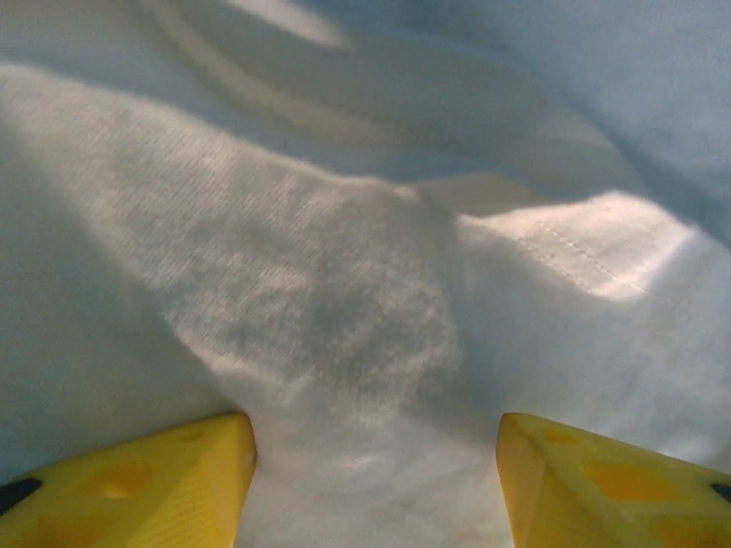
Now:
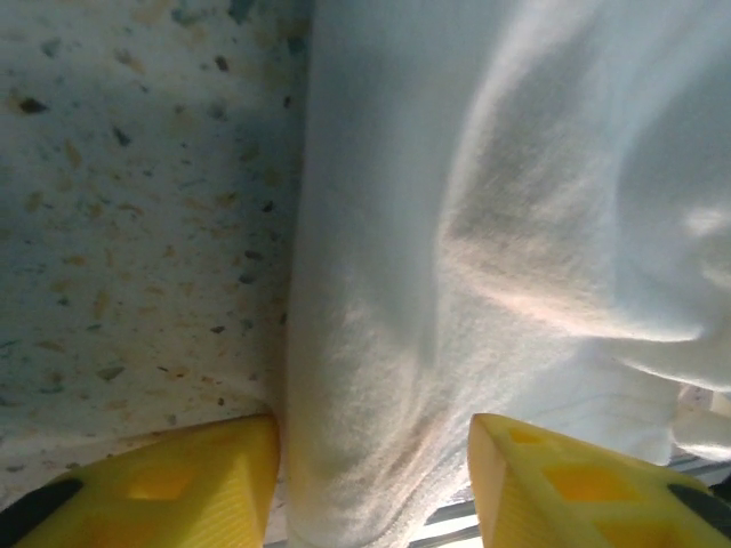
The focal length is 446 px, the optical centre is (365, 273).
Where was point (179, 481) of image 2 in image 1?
on the gripper
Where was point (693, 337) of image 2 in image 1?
out of view
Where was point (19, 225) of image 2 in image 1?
out of view
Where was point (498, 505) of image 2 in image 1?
on the gripper
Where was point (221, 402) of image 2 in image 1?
moved
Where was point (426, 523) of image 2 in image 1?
out of view
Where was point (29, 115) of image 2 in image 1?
out of view
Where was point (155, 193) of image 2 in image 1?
out of view
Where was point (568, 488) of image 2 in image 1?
on the gripper
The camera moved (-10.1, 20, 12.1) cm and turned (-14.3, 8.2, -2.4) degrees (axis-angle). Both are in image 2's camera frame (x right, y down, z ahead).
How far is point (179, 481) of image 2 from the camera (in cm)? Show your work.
Match in image 1: it moves with the camera, so can't triangulate
Depth by eye ≈ 6.8 cm
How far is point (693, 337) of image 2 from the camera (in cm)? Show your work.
Match in image 1: out of view, so can't triangulate
Depth by eye ≈ 12.6 cm
